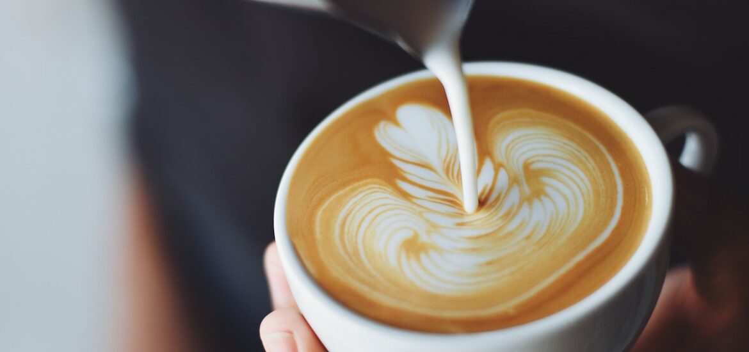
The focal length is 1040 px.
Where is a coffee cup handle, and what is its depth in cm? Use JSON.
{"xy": [694, 132], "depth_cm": 31.3}
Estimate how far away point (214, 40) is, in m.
0.420
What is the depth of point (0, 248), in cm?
39.4
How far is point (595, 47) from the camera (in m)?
0.394
